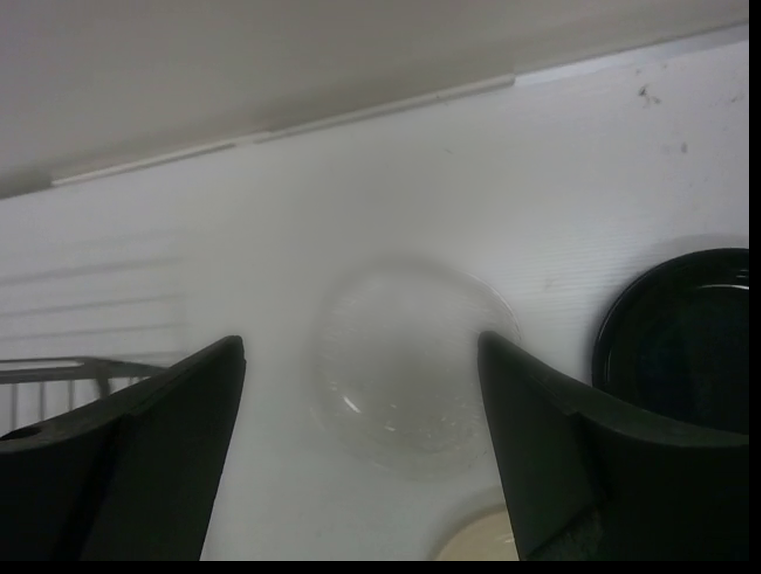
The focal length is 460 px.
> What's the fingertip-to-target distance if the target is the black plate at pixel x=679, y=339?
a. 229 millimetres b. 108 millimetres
a.
